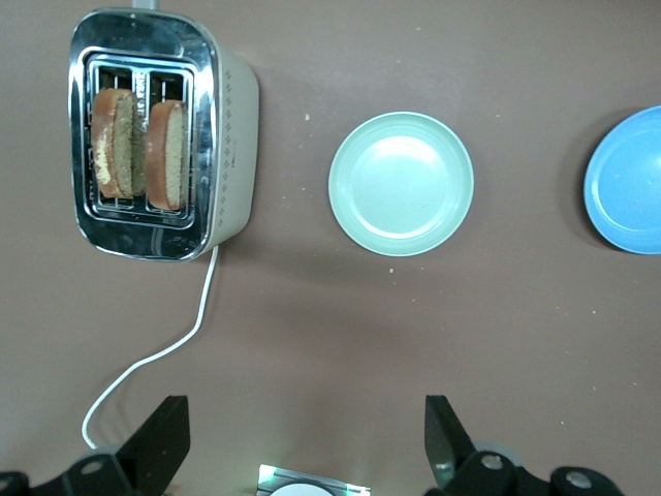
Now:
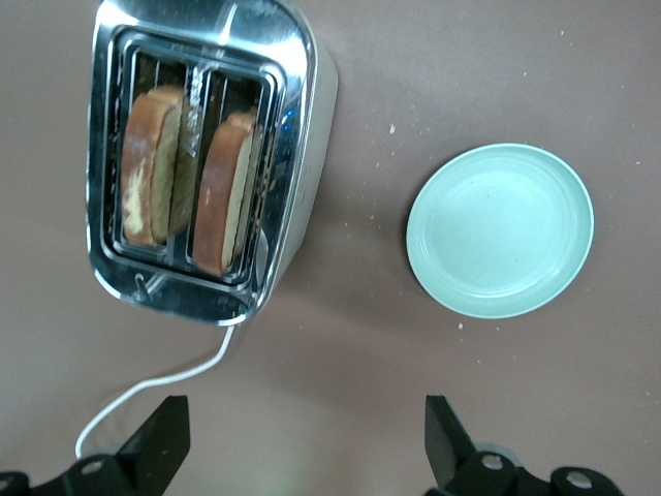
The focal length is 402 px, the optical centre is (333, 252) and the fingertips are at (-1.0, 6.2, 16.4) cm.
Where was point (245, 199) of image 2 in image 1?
[183, 159]
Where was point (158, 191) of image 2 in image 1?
[119, 154]
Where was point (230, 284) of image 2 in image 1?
[181, 225]
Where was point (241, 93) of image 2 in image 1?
[176, 93]
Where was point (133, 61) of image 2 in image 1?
[97, 73]
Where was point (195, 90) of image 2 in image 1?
[140, 87]
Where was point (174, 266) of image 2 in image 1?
[138, 216]
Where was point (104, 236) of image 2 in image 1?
[87, 201]
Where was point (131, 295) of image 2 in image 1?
[110, 246]
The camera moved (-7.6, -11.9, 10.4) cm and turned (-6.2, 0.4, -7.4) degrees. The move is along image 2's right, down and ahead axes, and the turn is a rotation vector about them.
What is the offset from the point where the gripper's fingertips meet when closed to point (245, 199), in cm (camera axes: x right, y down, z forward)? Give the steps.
Same point in image 1: (183, 159)
Lens distortion: small
Corrected for the turn = (183, 159) rotated by (6.2, -0.4, 7.4) degrees = (191, 92)
Parallax in y = 92 - 199 = -107 px
Pixels from centre = 92 - 252 = -160 px
Depth = (focal length * move down - pixels from centre * move ahead) / parallax = (402 * (-11.9) - (-160) * 10.4) / (-107) = (-4783.8 - (-1664)) / (-107) = -3119.8 / (-107) = 29.2 cm
Right of the camera = (x - centre x) * depth / focal length = (245 - 333) * 29.2 / 402 = -6.4 cm
Down from the camera = (y - centre y) * depth / focal length = (199 - 252) * 29.2 / 402 = -3.8 cm
From the fingertips = (right, down, depth) - fingertips = (-6.4, -3.8, 29.2) - (-1.0, 6.2, 16.4) = (-5.4, -10.0, 12.8) cm
Is that point where the fingertips would close? no
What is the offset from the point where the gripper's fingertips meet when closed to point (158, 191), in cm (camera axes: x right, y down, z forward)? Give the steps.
Same point in image 1: (119, 154)
Lens distortion: small
Corrected for the turn = (119, 154) rotated by (6.2, -0.4, 7.4) degrees = (125, 78)
Parallax in y = 78 - 191 = -113 px
Pixels from centre = 78 - 252 = -174 px
Depth = (focal length * move down - pixels from centre * move ahead) / parallax = (402 * (-11.9) - (-174) * 10.4) / (-113) = (-4783.8 - (-1809.6)) / (-113) = -2974.2 / (-113) = 26.3 cm
Right of the camera ≈ -11.6 cm
Down from the camera ≈ -4.0 cm
From the fingertips = (right, down, depth) - fingertips = (-11.6, -4.0, 26.3) - (-1.0, 6.2, 16.4) = (-10.6, -10.2, 9.9) cm
Is that point where the fingertips would close? no
